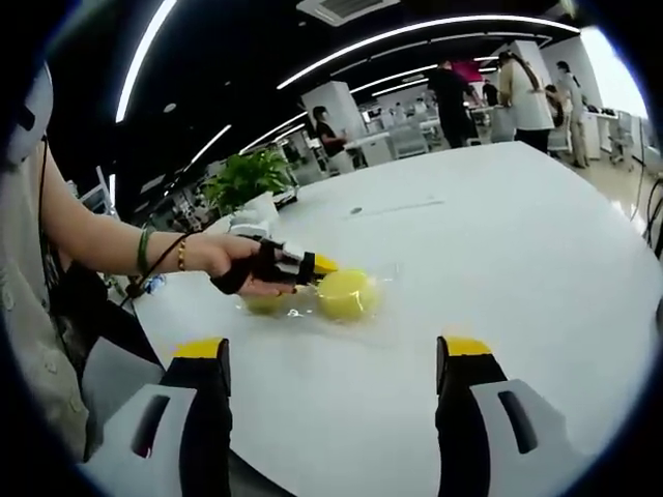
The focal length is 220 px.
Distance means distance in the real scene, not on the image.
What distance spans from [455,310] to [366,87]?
627.5cm

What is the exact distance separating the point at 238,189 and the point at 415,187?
2.068 ft

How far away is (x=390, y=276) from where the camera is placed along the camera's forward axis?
0.322 metres

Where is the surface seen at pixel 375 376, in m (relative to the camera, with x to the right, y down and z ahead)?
(0.044, 0.136, 0.193)

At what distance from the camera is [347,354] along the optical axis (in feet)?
0.760

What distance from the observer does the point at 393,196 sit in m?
0.607

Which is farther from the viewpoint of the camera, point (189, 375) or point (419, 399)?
point (419, 399)

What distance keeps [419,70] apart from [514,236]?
20.804 ft

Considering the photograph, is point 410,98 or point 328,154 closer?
point 328,154

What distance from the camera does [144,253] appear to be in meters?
0.213

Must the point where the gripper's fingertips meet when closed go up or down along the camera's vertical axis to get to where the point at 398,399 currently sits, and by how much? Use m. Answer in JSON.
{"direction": "down", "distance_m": 0.089}

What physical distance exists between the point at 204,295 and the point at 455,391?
0.637 meters

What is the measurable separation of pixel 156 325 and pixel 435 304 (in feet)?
2.464

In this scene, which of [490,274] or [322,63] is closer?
[490,274]

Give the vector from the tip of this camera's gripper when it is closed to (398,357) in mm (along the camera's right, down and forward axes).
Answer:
(58, 64, 74)

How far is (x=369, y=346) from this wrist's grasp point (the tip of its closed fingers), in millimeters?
123

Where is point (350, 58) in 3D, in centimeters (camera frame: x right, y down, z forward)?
(40.4, -428.9, 366.3)

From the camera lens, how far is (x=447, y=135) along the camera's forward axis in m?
2.205

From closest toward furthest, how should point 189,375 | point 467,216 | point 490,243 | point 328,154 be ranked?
point 189,375 < point 490,243 < point 467,216 < point 328,154

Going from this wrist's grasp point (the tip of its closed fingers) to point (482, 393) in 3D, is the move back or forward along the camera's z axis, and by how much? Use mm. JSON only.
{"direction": "back", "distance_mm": 77}

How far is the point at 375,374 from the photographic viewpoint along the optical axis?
195 millimetres

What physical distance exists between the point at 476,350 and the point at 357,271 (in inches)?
8.80

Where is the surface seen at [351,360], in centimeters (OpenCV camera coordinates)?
(2.1, 13.1, 22.2)

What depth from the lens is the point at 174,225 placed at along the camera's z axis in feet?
15.712

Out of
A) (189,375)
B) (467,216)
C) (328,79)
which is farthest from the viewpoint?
(328,79)

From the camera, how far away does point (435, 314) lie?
228mm

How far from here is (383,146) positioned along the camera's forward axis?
2.873m
